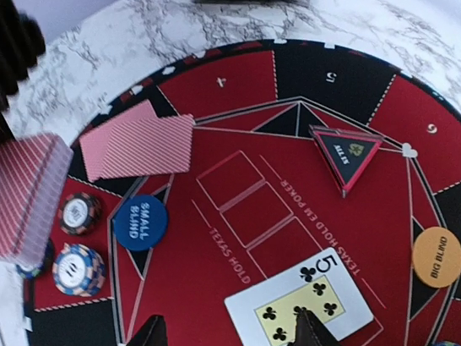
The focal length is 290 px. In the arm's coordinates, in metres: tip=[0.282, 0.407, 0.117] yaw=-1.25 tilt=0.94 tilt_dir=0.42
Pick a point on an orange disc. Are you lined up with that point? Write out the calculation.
Orange disc: pixel (436, 250)
Going straight down, the gripper lands at: (250, 324)
Error right in the picture ≈ 0.149 m
Error up in the picture ≈ 0.038 m
Picture right, in the arm's axes = (cos(yaw), sin(yaw)) = (cos(-1.25), sin(-1.25)) = (0.315, -0.949)
Picture up, in the arm's axes = (-sin(yaw), cos(yaw)) = (0.949, 0.315)
Move = error right · picture right + error up · picture up = 0.149 · (0.315, -0.949) + 0.038 · (0.949, 0.315) = (0.083, -0.129) m
New position = tip + move = (0.282, 0.407) + (0.083, -0.129) = (0.365, 0.278) m
Distance to move = √(0.083² + (-0.129)²) = 0.153 m
Lined up (within 0.02 m)? 0.153 ≥ 0.02, so no
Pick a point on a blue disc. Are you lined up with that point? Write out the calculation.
Blue disc: pixel (143, 216)
Going straight down, the gripper lands at: (250, 324)
Error right in the picture ≈ -0.086 m
Error up in the picture ≈ 0.084 m
Picture right, in the arm's axes = (cos(yaw), sin(yaw)) = (cos(-1.25), sin(-1.25)) = (0.315, -0.949)
Picture up, in the arm's axes = (-sin(yaw), cos(yaw)) = (0.949, 0.315)
Move = error right · picture right + error up · picture up = -0.086 · (0.315, -0.949) + 0.084 · (0.949, 0.315) = (0.053, 0.108) m
New position = tip + move = (0.282, 0.407) + (0.053, 0.108) = (0.335, 0.515) m
Distance to move = √(0.053² + 0.108²) = 0.120 m
Lined up (within 0.02 m)? 0.120 ≥ 0.02, so no
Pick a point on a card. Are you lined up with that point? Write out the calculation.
Card: pixel (318, 284)
Going straight down, the gripper lands at: (250, 324)
Error right in the picture ≈ 0.049 m
Error up in the picture ≈ 0.026 m
Picture right, in the arm's axes = (cos(yaw), sin(yaw)) = (cos(-1.25), sin(-1.25)) = (0.315, -0.949)
Picture up, in the arm's axes = (-sin(yaw), cos(yaw)) = (0.949, 0.315)
Move = error right · picture right + error up · picture up = 0.049 · (0.315, -0.949) + 0.026 · (0.949, 0.315) = (0.040, -0.038) m
New position = tip + move = (0.282, 0.407) + (0.040, -0.038) = (0.322, 0.369) m
Distance to move = √(0.040² + (-0.038)²) = 0.055 m
Lined up (within 0.02 m)? 0.055 ≥ 0.02, so no
